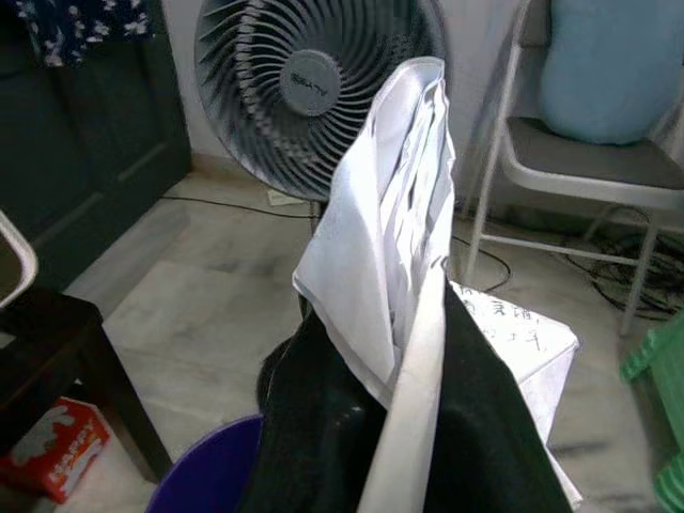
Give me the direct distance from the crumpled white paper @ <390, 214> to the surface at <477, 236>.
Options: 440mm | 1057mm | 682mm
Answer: 1057mm
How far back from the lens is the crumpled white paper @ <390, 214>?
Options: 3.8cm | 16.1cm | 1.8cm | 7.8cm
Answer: 7.8cm
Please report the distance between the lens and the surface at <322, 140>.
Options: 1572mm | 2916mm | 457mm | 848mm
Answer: 457mm
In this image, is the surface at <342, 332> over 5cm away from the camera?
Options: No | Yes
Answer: Yes
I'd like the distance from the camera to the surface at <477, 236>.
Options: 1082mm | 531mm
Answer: 1082mm
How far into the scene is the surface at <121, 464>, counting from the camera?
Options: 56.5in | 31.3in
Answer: 31.3in
